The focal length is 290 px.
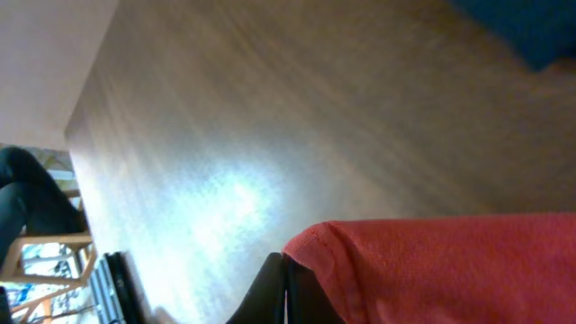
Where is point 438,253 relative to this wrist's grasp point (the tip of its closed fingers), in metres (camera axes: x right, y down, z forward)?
(0.077, 0.012, 0.051)

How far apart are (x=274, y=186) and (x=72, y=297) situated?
2355mm

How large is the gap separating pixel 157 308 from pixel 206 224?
0.128 metres

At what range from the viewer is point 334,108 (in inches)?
9.04

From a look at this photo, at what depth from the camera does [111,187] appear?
44.1 cm

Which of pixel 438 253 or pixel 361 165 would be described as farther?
pixel 361 165

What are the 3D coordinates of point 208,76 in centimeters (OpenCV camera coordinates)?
(-8.7, -9.6, 33.1)

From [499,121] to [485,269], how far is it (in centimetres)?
8.3

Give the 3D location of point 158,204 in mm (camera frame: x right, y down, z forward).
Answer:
(-156, 54, 359)

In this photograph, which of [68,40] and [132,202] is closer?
[132,202]

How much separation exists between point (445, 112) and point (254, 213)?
0.171m

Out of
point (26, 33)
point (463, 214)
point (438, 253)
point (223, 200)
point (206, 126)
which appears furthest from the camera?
point (26, 33)

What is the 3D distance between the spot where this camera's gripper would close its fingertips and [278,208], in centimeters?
15.5

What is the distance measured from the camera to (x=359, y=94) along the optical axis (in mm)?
219

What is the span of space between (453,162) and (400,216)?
0.153 feet

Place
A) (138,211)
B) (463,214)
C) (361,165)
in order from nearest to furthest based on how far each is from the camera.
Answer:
(463,214), (361,165), (138,211)

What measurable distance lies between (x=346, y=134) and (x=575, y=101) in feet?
0.413

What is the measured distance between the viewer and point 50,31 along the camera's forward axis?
493mm

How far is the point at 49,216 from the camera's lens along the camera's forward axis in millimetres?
1245

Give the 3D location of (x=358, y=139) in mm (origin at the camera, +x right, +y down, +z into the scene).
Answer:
(54, -15, 214)

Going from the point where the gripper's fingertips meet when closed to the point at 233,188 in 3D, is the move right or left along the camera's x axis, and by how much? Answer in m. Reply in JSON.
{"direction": "left", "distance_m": 0.050}

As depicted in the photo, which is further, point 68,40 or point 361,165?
point 68,40

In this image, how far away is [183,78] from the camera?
14.25 inches

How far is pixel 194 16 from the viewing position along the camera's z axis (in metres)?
0.364

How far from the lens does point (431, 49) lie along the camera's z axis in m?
0.192

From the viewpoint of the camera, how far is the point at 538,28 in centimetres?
15.7

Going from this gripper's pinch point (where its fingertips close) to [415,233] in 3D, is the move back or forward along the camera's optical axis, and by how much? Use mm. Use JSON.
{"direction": "forward", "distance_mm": 56}
